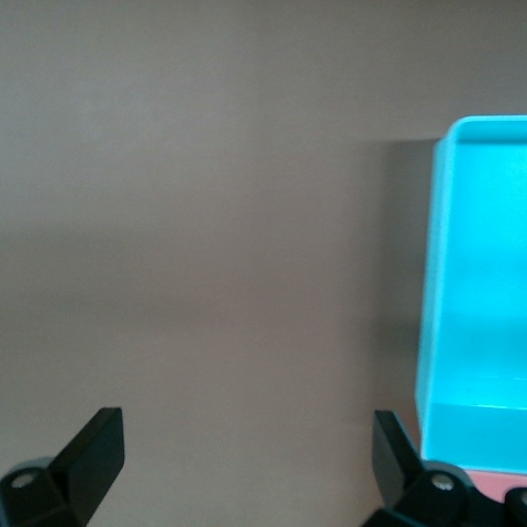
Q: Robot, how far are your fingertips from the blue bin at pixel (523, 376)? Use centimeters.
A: 42.7 cm
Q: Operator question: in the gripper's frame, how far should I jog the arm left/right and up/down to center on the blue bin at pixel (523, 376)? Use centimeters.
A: right: 28.7 cm, down: 10.1 cm
